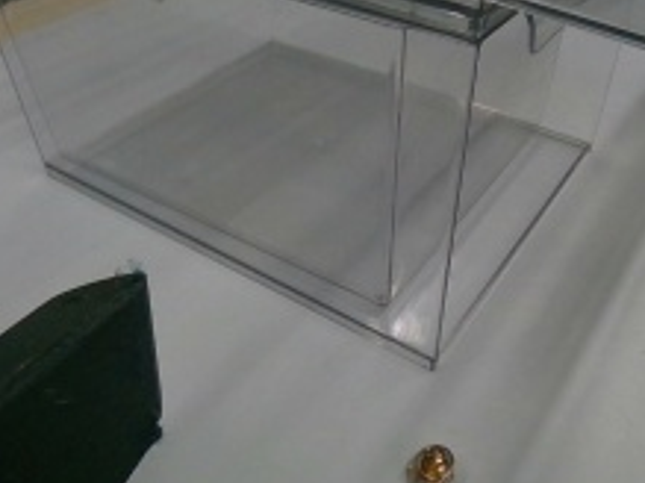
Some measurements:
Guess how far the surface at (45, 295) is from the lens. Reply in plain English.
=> 23.6 cm, roughly.
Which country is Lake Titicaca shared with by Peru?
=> Peru shares Lake Titicaca with Bolivia.
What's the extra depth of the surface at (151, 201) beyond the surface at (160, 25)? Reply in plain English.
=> Just about 6.9 cm.
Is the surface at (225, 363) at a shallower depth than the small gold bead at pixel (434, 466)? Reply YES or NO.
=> NO.
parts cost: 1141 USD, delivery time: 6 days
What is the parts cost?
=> 1141 USD
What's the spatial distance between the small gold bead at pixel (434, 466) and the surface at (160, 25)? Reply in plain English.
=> It's about 15.0 cm.
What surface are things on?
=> A plain white surface.
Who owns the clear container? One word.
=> Unknown
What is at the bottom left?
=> It is a dark, angular object that is cut off by the edge of the photo.
